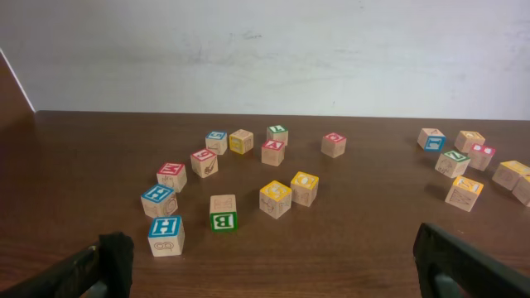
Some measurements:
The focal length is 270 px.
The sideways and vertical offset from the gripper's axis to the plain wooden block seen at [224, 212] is 2 inches to the left and 5 inches down.
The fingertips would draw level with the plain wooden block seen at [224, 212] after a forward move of 7 inches.
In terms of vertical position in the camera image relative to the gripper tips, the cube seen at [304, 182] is further up.
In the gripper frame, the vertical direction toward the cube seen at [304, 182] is down.
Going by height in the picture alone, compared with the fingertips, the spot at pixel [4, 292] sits lower.
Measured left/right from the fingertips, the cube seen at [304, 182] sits 2 inches to the right.
